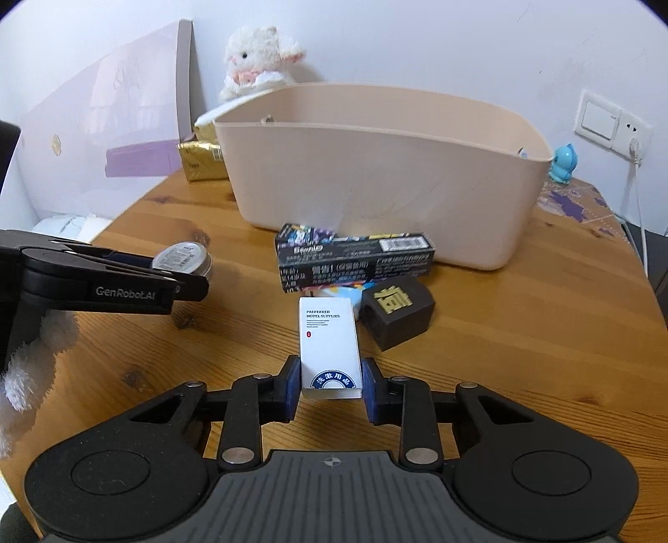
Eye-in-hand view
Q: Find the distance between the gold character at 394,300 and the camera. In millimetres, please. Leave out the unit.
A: 201
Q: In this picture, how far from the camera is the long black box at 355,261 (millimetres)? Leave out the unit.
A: 212
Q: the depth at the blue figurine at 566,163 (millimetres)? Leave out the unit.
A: 381
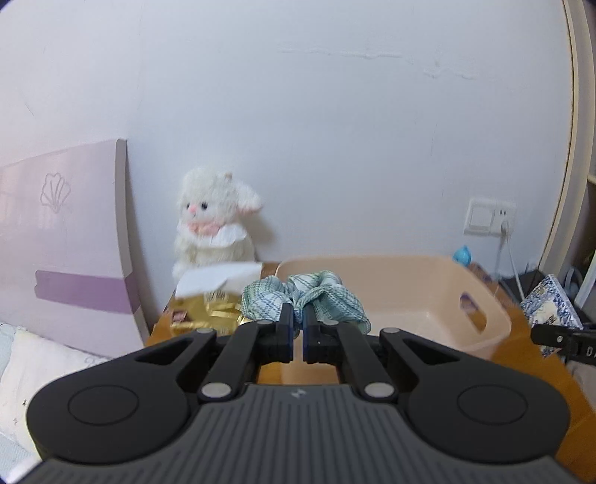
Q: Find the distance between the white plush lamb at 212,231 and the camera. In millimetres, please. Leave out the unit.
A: 462
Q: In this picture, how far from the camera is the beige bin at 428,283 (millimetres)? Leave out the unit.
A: 438
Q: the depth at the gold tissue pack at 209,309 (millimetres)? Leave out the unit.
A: 366
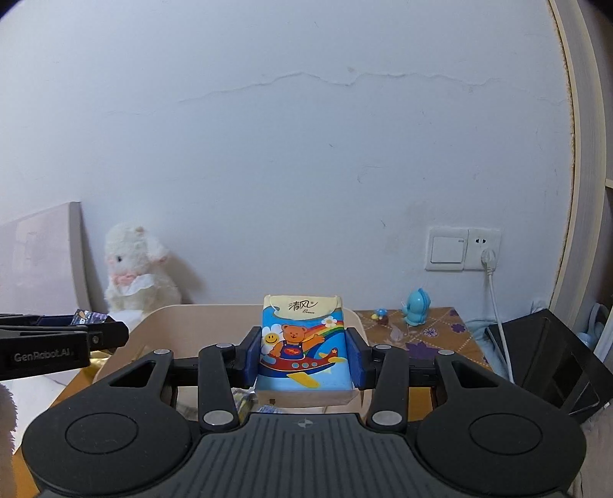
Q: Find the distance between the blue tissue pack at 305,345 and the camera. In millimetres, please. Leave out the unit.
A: 127
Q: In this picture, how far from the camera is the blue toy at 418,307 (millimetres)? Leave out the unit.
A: 499
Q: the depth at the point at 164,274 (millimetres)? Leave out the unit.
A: 536
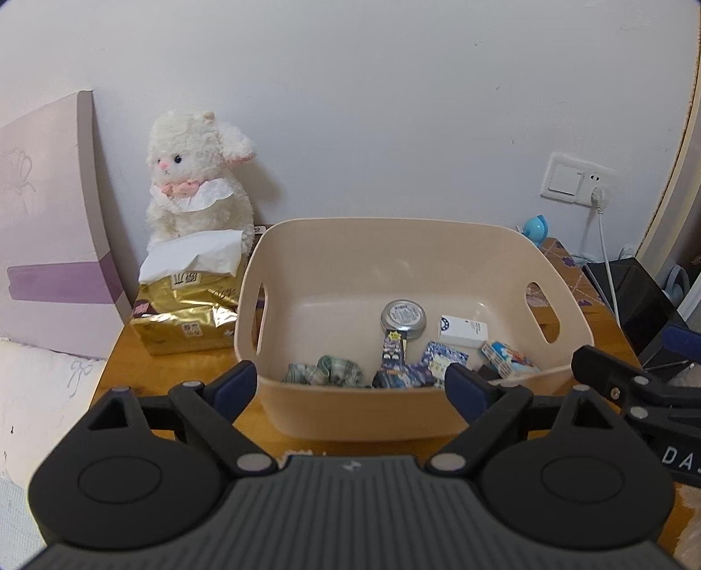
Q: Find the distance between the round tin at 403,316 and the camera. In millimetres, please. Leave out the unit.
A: 376
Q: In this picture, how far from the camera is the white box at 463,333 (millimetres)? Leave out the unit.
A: 367
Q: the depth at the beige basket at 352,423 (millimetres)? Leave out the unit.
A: 237
